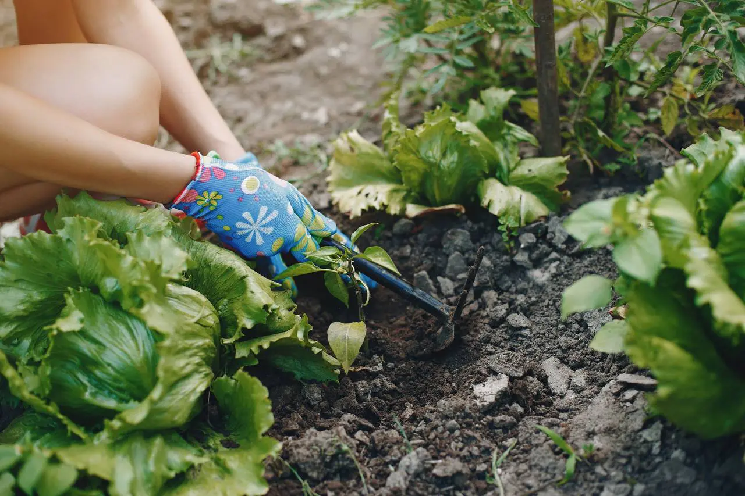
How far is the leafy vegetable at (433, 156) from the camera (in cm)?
143.9
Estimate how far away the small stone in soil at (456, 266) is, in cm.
142.0
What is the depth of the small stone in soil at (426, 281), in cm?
140.2
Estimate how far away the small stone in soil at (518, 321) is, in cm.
135.2
